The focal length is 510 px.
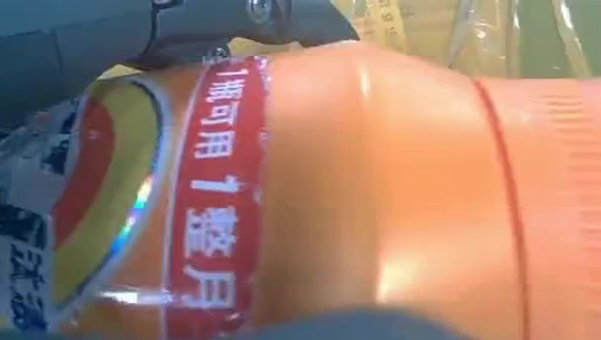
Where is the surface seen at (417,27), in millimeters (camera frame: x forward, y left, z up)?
(172, -37, 46)

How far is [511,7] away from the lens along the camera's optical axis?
170 millimetres

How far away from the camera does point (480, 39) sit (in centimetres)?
16.5

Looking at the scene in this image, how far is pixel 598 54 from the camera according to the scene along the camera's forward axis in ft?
0.508

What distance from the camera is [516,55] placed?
0.160 metres

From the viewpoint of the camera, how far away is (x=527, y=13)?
167mm

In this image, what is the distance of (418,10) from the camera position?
17.6 cm

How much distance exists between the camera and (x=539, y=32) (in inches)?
6.40

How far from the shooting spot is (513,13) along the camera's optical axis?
0.168 m

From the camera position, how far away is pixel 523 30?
6.46 inches
